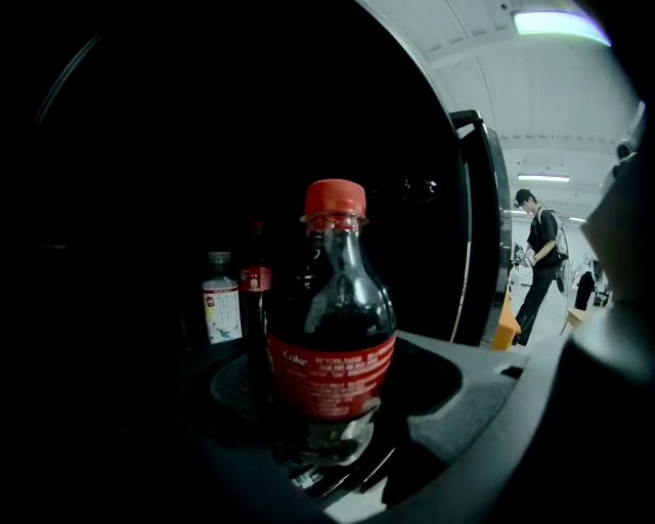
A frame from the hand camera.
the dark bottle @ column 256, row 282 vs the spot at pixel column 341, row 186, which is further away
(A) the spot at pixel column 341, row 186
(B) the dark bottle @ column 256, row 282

B

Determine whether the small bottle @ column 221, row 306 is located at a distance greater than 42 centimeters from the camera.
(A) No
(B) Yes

A

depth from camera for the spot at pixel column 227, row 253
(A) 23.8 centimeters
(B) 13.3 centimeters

A

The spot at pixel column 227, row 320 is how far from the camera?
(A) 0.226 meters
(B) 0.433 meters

A

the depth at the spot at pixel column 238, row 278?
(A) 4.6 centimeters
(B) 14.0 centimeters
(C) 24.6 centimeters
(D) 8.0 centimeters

C

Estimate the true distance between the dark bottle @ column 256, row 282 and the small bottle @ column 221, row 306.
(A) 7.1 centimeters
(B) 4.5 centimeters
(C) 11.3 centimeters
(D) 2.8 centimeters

A

